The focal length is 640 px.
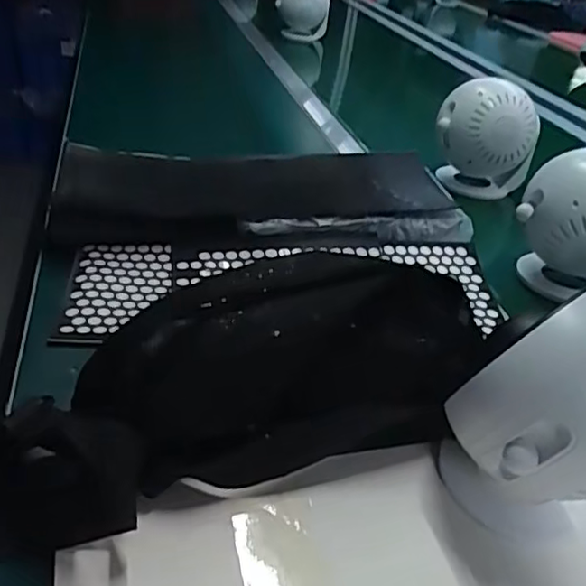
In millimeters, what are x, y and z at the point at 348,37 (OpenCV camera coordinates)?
(170, -791, 1960)

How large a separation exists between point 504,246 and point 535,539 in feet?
1.655

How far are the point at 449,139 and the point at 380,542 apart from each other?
20.53 inches

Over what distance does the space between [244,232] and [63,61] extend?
6.912 feet

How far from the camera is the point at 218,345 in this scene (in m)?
0.352

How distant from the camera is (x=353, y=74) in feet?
7.030

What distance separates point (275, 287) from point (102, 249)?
231 mm

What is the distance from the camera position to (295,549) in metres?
0.333

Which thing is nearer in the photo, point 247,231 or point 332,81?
point 247,231

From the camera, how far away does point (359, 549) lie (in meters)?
0.335

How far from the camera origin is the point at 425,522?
35.1cm

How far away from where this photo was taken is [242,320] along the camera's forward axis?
13.94 inches

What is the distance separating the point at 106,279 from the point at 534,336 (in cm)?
33.4

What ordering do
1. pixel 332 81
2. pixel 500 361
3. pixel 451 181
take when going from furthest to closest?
pixel 332 81 > pixel 451 181 > pixel 500 361

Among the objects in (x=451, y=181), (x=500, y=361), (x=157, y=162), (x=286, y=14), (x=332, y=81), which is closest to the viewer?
(x=500, y=361)

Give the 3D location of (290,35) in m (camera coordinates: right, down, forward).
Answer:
(-0.006, -0.574, 1.412)

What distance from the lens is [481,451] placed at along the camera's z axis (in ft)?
1.066

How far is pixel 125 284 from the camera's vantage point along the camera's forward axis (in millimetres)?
505

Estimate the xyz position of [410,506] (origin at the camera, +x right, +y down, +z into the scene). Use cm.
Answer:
(6.5, 11.8, 35.5)

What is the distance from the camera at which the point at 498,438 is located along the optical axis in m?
0.313

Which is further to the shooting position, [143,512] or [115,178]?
[115,178]

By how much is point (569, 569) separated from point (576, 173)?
33.4 centimetres

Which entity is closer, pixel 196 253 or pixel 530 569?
pixel 530 569
